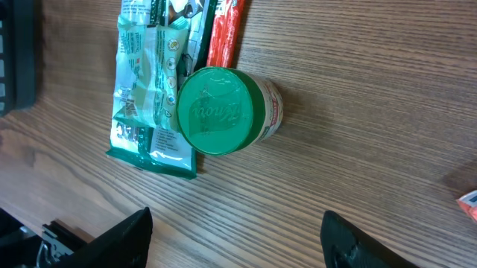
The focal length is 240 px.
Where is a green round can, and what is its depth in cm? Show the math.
Location: (229, 108)
Endpoints: (229, 68), (229, 152)
Span in the image = 152 − 68 = 84 px
Actual span ≈ 5.9 cm
Depth = focal length × actual span / span in the image = 240 × 5.9 / 84 = 16.9 cm
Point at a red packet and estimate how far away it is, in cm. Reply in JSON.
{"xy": [218, 48], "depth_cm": 24.9}
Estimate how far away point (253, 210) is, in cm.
26.6
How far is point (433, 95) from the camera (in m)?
0.187
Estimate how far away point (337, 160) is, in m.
0.223
